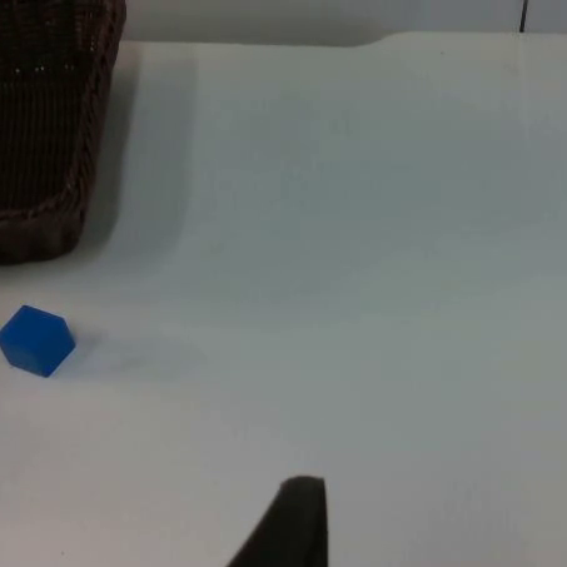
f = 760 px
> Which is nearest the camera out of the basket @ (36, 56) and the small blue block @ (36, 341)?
the small blue block
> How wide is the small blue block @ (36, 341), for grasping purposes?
3.8 centimetres
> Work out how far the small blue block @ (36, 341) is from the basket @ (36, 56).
33.1 centimetres
